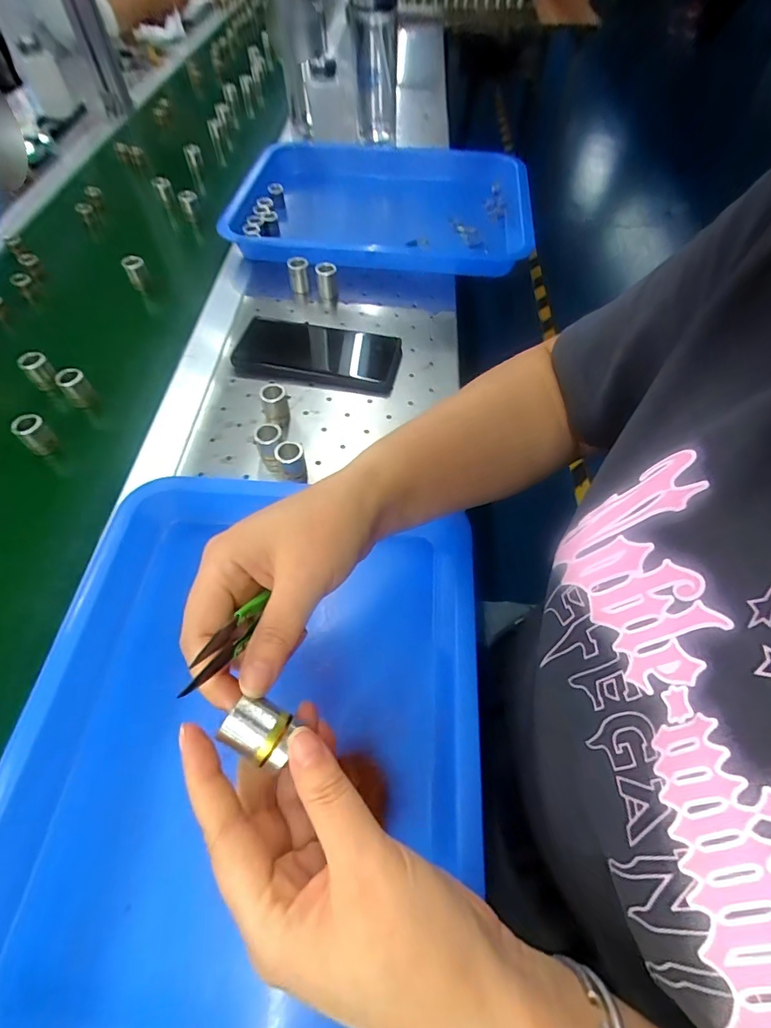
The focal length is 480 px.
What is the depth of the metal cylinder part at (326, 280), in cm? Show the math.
Edge pixels: (325, 262), (326, 303)
True span ~ 4.8 cm
Span in pixels = sqrt((326 - 325)**2 + (303 - 262)**2) = 41 px
Depth = focal length * true span / span in pixels = 480 * 4.8 / 41 = 56.2 cm
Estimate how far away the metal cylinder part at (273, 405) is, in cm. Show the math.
Edge pixels: (277, 384), (284, 432)
True span ~ 4.5 cm
Span in pixels = sqrt((284 - 277)**2 + (432 - 384)**2) = 49 px
Depth = focal length * true span / span in pixels = 480 * 4.5 / 49 = 44.1 cm
